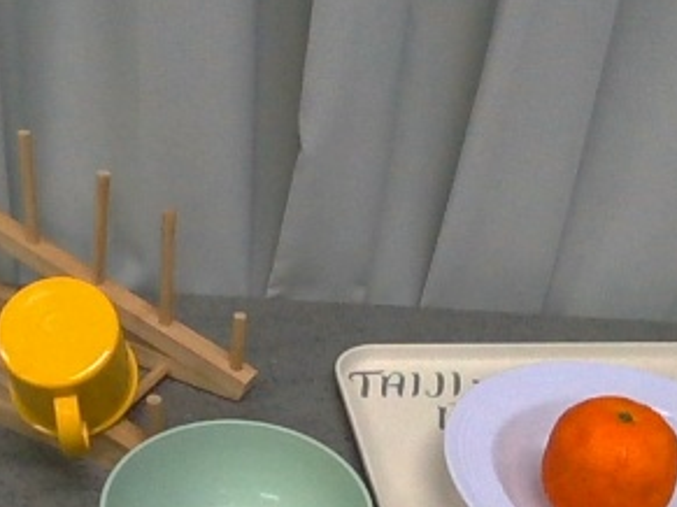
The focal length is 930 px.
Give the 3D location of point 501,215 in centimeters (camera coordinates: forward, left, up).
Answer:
(73.0, -12.2, 2.7)

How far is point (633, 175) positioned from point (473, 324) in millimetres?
162

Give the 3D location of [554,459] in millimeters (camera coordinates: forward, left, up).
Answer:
(525, -121, -116)

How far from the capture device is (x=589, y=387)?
0.644 m

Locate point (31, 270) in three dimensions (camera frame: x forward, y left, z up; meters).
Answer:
(0.649, 0.219, -0.012)

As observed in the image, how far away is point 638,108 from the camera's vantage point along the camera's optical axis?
2.335ft

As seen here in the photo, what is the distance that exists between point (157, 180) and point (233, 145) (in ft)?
0.209

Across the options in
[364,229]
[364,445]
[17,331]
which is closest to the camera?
[17,331]

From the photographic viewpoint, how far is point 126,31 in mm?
659

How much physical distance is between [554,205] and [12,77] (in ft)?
1.352

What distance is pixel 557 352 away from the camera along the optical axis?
28.46 inches

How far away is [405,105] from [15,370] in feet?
1.182

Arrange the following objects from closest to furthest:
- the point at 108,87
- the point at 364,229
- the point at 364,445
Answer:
the point at 364,445 < the point at 108,87 < the point at 364,229

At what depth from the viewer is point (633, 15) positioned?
0.687 metres

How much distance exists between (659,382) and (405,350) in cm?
17.5

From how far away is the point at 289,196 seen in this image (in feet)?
2.332

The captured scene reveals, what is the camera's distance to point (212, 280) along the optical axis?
2.429ft

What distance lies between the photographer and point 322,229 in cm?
72.9

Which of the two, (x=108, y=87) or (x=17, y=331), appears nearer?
(x=17, y=331)

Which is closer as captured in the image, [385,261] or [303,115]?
[303,115]

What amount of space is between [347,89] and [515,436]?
0.267m

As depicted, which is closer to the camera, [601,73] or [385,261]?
[601,73]

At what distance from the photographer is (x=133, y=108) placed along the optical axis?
681mm
